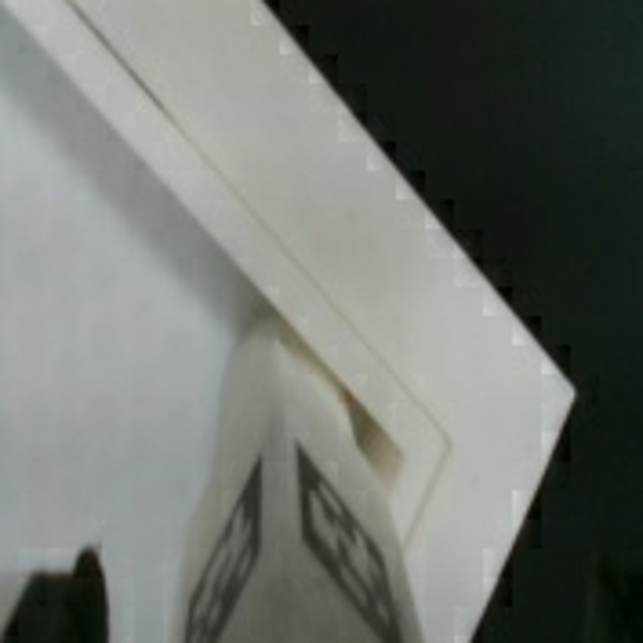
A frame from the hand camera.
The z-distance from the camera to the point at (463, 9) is 14.0 centimetres.
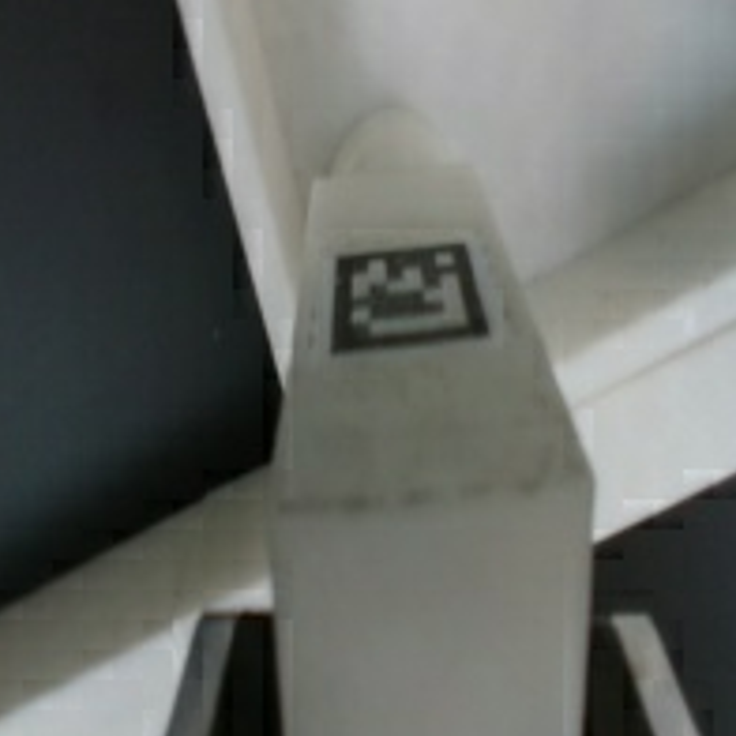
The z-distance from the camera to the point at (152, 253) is 14.8 centimetres.
